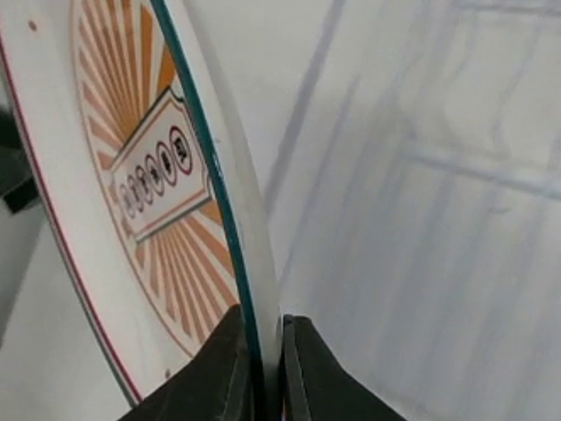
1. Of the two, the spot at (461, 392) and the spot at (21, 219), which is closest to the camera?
the spot at (461, 392)
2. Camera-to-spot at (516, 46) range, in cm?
42.7 cm
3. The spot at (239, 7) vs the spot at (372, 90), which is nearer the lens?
the spot at (372, 90)
